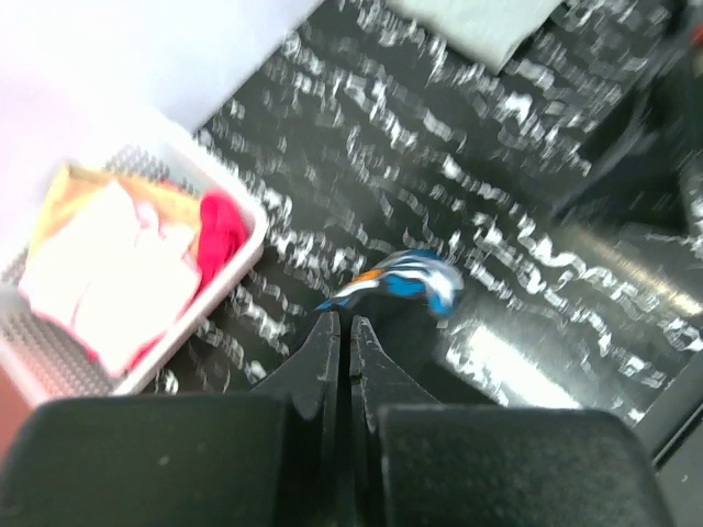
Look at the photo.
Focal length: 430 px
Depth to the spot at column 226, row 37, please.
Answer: Roughly 58.9 centimetres from the viewpoint.
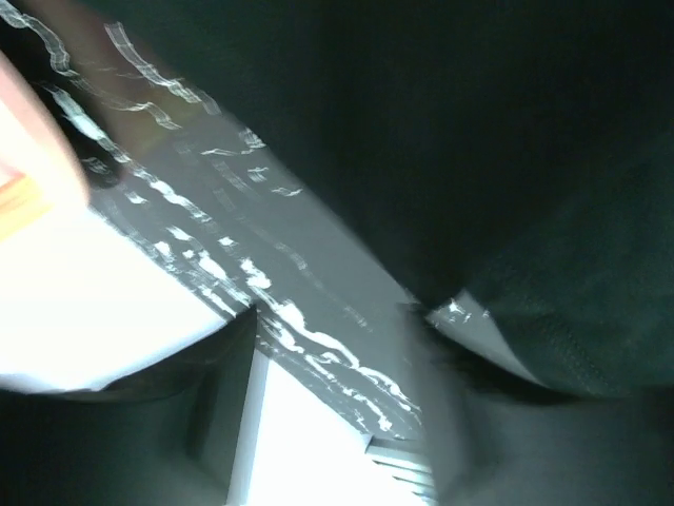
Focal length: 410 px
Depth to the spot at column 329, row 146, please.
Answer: Roughly 13.7 centimetres from the viewpoint.
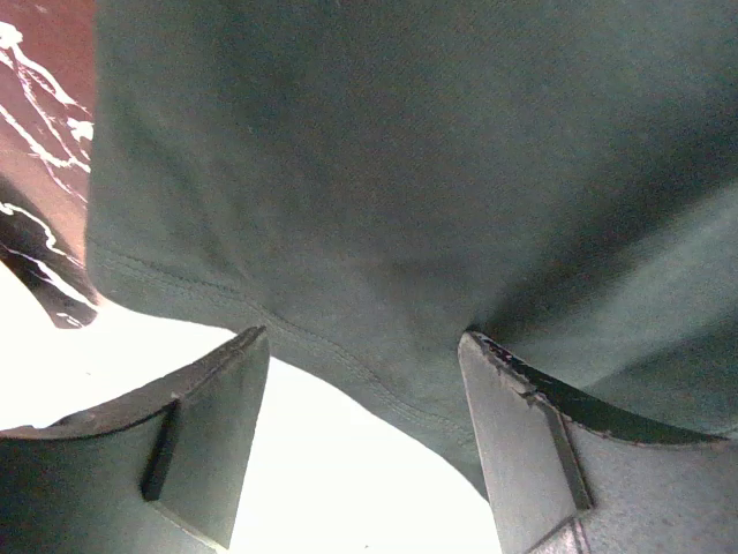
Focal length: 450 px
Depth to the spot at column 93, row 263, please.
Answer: Roughly 19.3 centimetres from the viewpoint.
